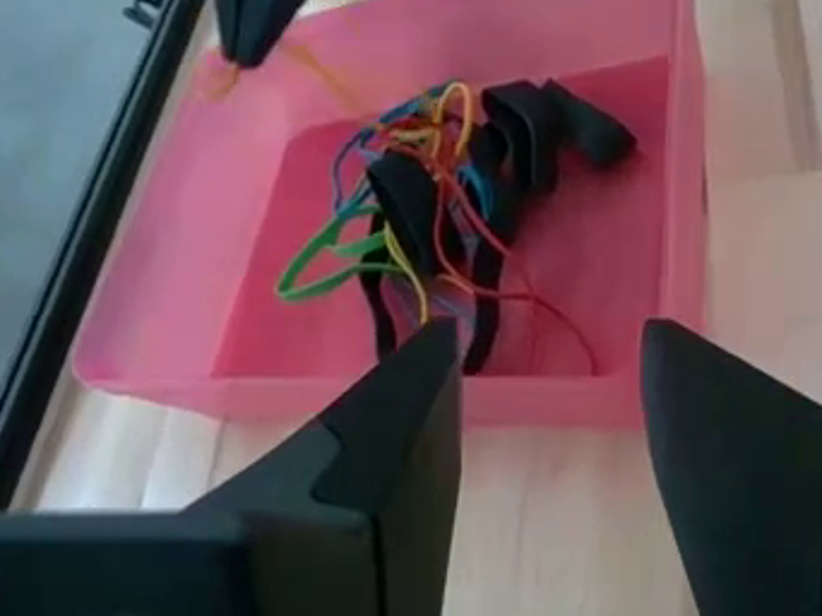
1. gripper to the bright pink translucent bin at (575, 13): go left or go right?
right
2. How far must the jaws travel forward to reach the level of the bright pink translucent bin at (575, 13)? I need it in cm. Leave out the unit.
25.2
